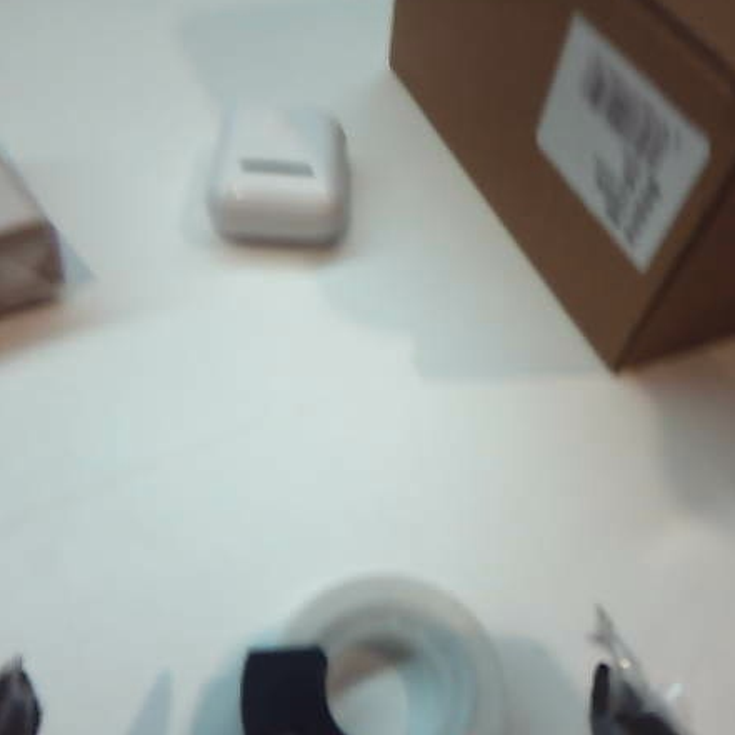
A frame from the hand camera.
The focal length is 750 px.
* **distance, fingertips to the brown cardboard box seen at [687, 152]:** 5.5 in
